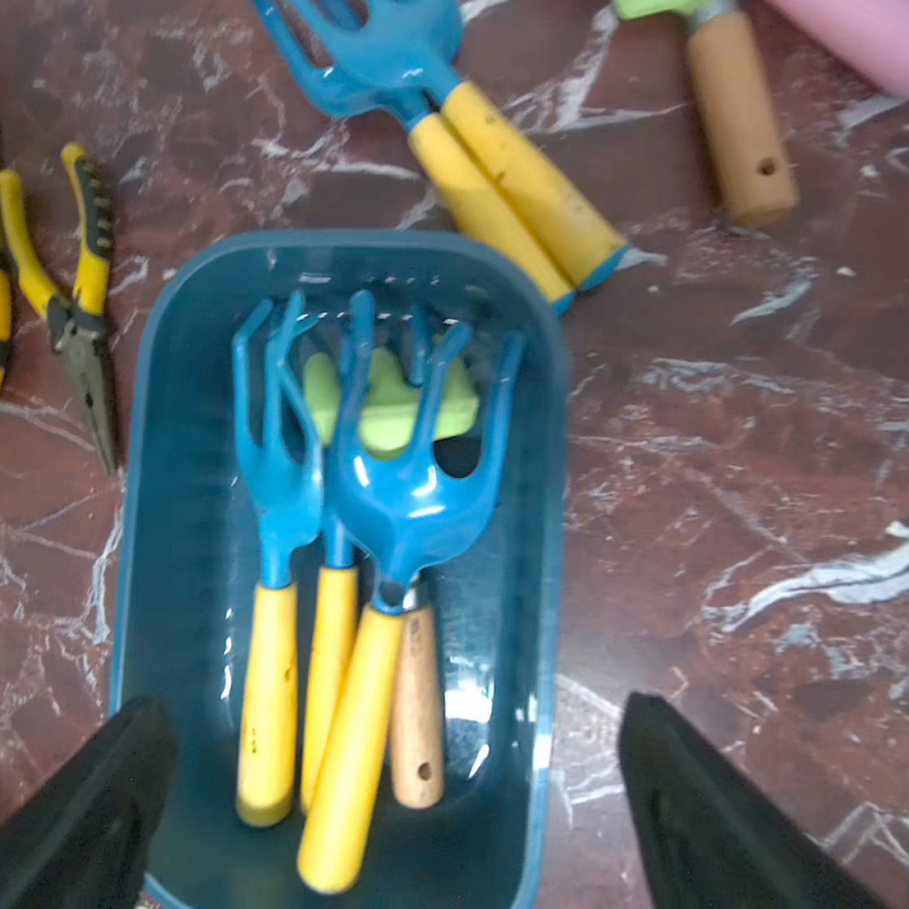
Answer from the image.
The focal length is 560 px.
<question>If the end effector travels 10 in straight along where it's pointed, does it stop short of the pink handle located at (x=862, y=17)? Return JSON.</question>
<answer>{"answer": false}</answer>
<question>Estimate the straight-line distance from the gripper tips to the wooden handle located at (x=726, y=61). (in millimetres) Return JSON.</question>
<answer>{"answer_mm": 263}</answer>
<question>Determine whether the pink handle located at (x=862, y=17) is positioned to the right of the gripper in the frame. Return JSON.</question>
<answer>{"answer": true}</answer>
